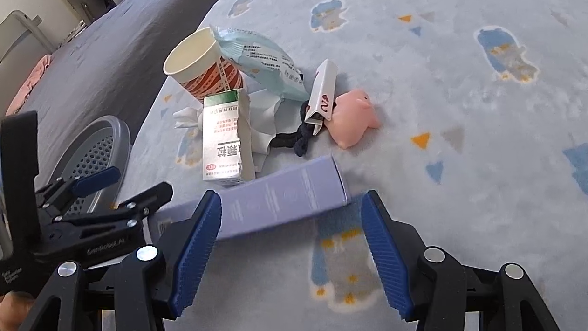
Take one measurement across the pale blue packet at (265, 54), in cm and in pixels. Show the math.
True span ~ 3.8 cm
Edges: (250, 76), (274, 42)
Span in pixels = sqrt((274 - 250)**2 + (76 - 42)**2) = 42 px
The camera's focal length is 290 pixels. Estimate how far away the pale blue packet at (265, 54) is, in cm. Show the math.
Depth = focal length * true span / span in pixels = 290 * 3.8 / 42 = 26.2 cm
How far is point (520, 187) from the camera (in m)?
0.152
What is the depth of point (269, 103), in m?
0.271
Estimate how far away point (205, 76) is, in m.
0.271
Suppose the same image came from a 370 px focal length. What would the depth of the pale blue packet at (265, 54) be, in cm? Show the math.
Depth = focal length * true span / span in pixels = 370 * 3.8 / 42 = 33.5 cm
